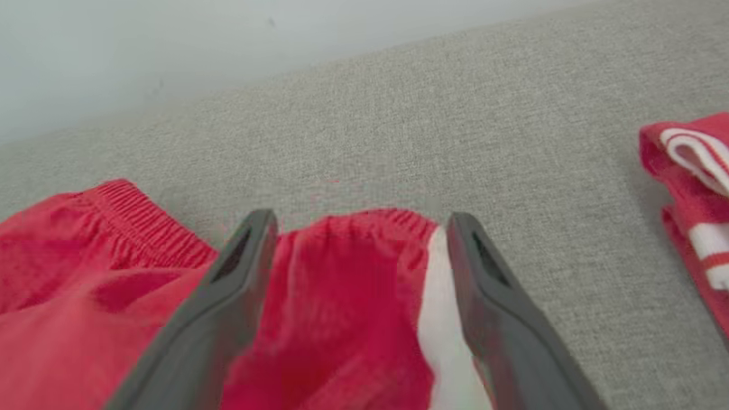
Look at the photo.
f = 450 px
Question: The spot at (62, 269): less than 30 cm from camera?
A) No B) Yes
Answer: B)

Question: the depth at the spot at (580, 396)?
A) 13.1 cm B) 3.3 cm C) 6.6 cm
Answer: C)

Question: Q: distance between the spot at (580, 396) and the spot at (118, 102)?
A) 63.7 cm B) 126.5 cm
Answer: A)

Question: Which is nearer to us in this shot, the spot at (19, 249) or the spot at (118, 102)?
A) the spot at (118, 102) B) the spot at (19, 249)
Answer: B)

Question: So is the spot at (689, 160) further from the camera than 6 cm, would you say?
A) No B) Yes
Answer: B)

Question: Less than 30 cm from the camera: is that where the spot at (562, 62) is?
A) No B) Yes
Answer: B)

Question: I want to know how far the spot at (689, 160) is from the spot at (562, 62).
A) 10.2 cm B) 4.7 cm
Answer: A)

